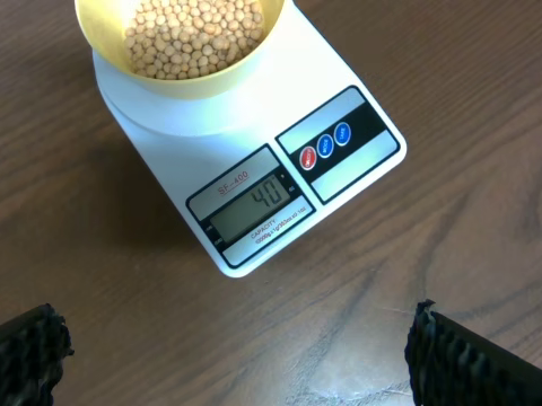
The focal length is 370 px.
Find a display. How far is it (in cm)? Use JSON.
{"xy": [265, 197], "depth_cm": 24.1}
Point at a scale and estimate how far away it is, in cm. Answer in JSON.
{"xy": [263, 152], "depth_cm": 24.3}
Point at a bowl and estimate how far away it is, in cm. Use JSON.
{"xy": [105, 16], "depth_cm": 21.3}
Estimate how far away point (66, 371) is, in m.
0.242
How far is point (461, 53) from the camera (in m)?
0.274
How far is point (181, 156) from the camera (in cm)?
24.3
